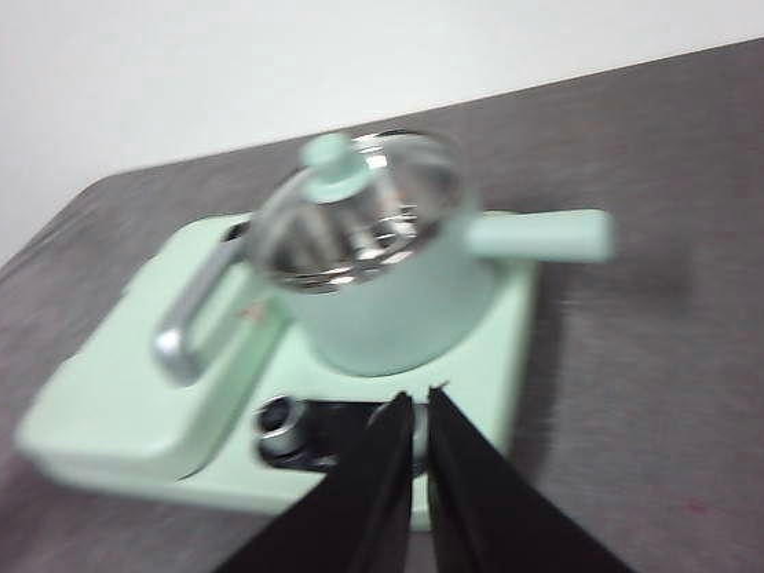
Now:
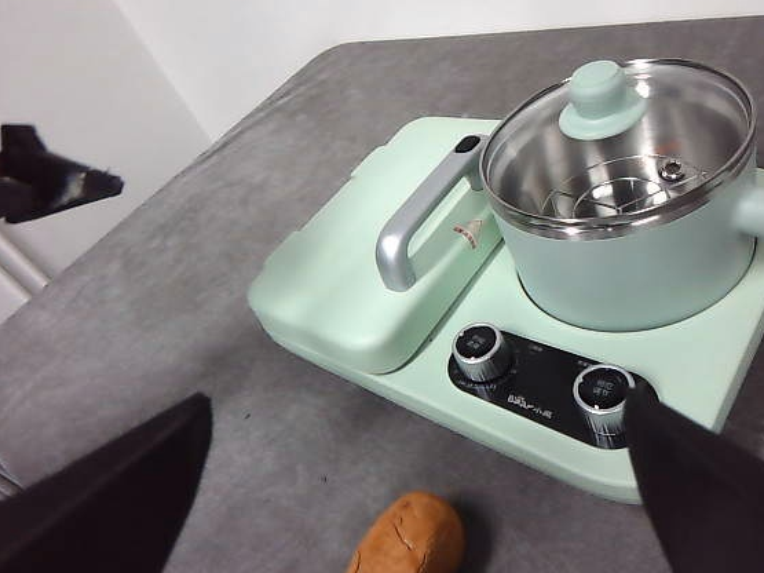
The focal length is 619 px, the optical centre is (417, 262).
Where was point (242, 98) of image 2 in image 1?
[3, 249]
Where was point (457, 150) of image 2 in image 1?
[225, 239]
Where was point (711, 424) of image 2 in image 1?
[493, 426]
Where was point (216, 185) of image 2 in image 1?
out of view
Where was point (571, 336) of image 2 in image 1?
[369, 387]
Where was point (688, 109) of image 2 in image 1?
[417, 169]
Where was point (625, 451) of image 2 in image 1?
[425, 476]
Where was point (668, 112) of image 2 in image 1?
[400, 174]
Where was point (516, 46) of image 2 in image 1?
[284, 151]
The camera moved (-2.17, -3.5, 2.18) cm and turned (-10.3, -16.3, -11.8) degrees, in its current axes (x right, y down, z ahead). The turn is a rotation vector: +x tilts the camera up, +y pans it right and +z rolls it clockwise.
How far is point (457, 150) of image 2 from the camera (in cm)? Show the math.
Match in image 1: (225, 239)
Lens distortion: small
Without the rotation = (225, 239) rotated by (10.3, 16.3, 11.8) degrees = (423, 109)
Disparity in y = 109 − 150 = -41 px
Pixels from centre = 109 − 262 = -153 px
Depth = (focal length × move down − pixels from centre × move ahead) / disparity = (619 × (-3.5) − (-153) × 2.18) / (-41) = (-2166.5 − (-333.54)) / (-41) = -1832.96 / (-41) = 44.7 cm
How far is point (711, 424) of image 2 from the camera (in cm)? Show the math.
Match in image 1: (493, 426)
Lens distortion: small
Without the rotation = (493, 426) rotated by (10.3, 16.3, 11.8) degrees = (650, 350)
Disparity in y = 350 − 424 = -74 px
Pixels from centre = 350 − 262 = 88 px
Depth = (focal length × move down − pixels from centre × move ahead) / disparity = (619 × (-3.5) − 88 × 2.18) / (-74) = (-2166.5 − 191.84) / (-74) = -2358.34 / (-74) = 31.9 cm
